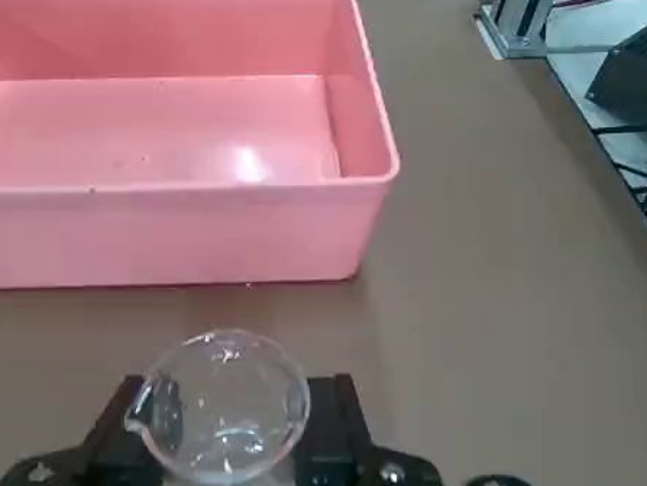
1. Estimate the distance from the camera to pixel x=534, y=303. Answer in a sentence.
It's 37 cm away.
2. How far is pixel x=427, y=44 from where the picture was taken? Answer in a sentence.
I'd estimate 55 cm.
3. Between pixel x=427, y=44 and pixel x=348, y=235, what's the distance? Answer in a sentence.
That's roughly 31 cm.
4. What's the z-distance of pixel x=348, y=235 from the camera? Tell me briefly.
Estimated at 32 cm.
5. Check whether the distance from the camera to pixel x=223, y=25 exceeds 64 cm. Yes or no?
no
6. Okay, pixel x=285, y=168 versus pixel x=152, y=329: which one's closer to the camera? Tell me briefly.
Pixel x=152, y=329, it seems.
